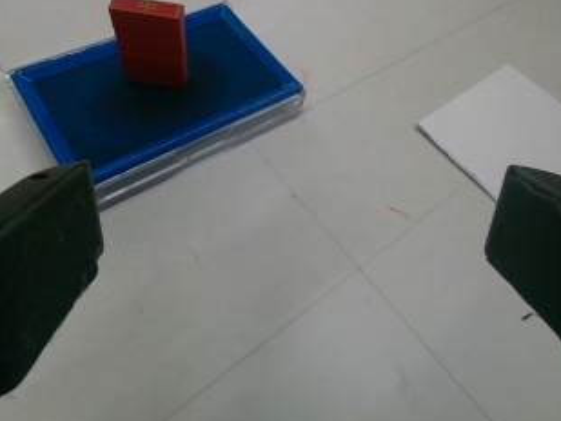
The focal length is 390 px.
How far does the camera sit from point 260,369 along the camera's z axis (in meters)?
0.162

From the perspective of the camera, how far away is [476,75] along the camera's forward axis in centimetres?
27.4

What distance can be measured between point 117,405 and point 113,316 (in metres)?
0.035

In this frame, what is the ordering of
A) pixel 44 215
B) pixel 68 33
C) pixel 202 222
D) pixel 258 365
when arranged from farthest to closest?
pixel 68 33, pixel 202 222, pixel 258 365, pixel 44 215

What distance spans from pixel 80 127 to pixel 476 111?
23.5 cm

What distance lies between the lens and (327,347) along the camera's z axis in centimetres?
17.1

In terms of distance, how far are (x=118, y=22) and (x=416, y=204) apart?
0.173m

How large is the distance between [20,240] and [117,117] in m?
0.150

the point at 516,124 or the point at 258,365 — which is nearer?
the point at 258,365

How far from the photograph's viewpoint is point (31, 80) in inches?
7.79

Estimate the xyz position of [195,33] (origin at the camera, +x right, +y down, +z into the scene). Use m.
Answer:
(-0.051, -0.106, 0.233)

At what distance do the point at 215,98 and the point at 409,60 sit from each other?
0.143m

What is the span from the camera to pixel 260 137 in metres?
0.221

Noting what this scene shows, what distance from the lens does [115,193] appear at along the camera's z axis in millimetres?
188

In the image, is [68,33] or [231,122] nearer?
[231,122]

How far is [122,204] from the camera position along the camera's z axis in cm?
18.9

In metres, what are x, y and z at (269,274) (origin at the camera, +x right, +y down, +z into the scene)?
(-0.005, 0.030, 0.183)

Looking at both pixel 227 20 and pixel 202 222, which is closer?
pixel 202 222

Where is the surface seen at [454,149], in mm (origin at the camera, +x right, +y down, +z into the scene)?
(103, -36, 236)

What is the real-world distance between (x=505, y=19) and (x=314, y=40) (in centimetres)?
16.2

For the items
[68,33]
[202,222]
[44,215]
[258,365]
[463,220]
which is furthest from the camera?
[68,33]

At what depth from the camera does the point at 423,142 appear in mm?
237

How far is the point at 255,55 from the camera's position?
23.1 cm
